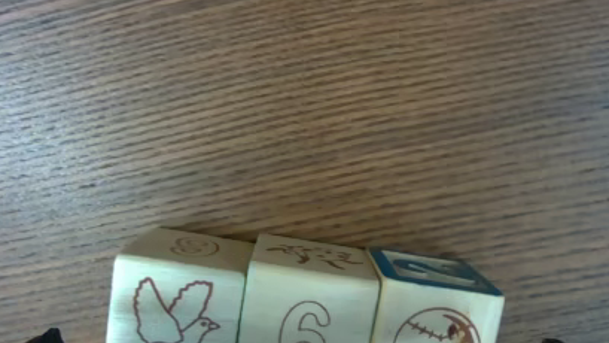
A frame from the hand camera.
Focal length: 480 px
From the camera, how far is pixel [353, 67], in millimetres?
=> Roughly 136 millimetres.
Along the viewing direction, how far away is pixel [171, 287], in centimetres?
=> 11.0 centimetres or so.
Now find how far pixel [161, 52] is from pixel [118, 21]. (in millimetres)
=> About 15 millimetres, straight-line.
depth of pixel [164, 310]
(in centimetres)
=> Somewhere near 11.0 centimetres.
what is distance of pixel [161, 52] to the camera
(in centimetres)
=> Maybe 13.5 centimetres.
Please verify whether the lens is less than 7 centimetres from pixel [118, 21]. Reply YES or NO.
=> NO
